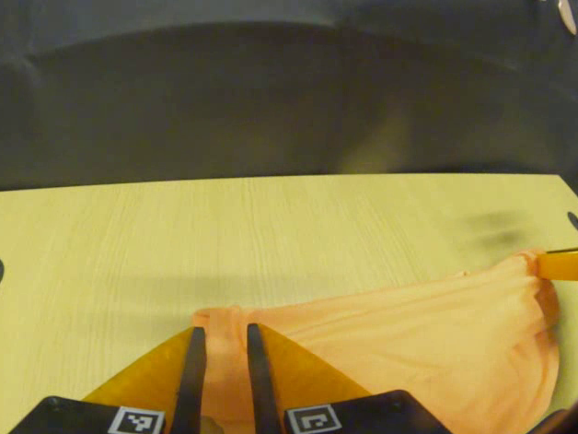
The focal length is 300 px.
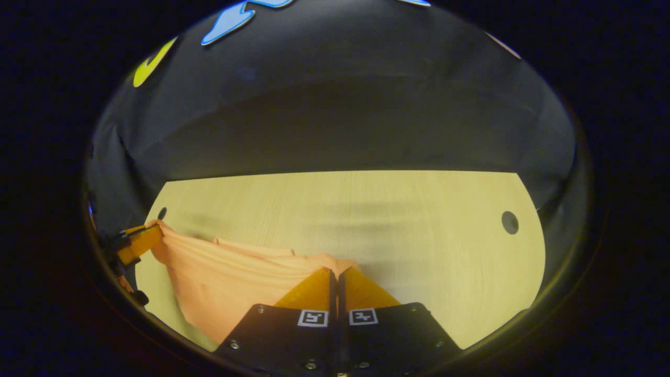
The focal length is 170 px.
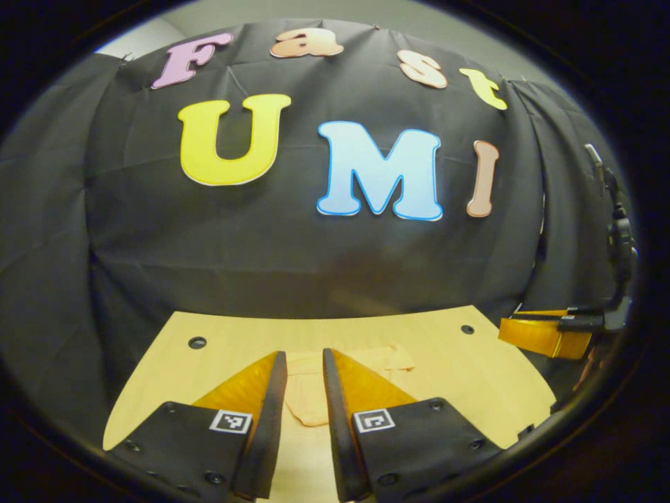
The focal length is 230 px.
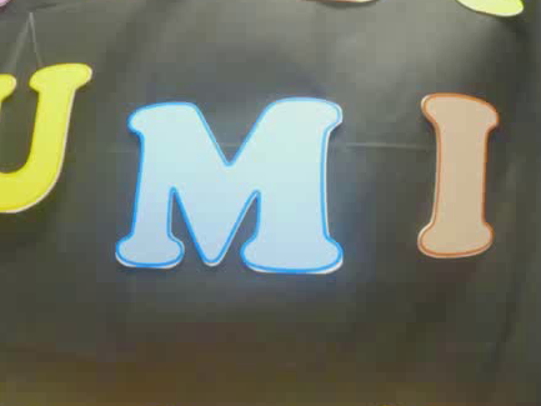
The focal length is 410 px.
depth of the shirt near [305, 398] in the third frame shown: 16 inches
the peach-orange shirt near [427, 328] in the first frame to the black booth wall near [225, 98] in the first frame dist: 12 inches
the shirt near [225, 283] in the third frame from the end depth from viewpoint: 7 inches
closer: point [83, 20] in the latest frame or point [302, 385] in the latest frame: point [302, 385] in the latest frame
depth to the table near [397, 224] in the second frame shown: 9 inches
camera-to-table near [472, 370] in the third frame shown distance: 19 inches
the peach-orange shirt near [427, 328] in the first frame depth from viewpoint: 8 inches
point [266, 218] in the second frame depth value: 11 inches
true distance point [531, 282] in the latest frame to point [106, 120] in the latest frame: 33 inches
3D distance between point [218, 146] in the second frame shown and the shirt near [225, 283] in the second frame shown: 12 inches
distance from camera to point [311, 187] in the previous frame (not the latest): 25 inches
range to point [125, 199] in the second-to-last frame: 20 inches
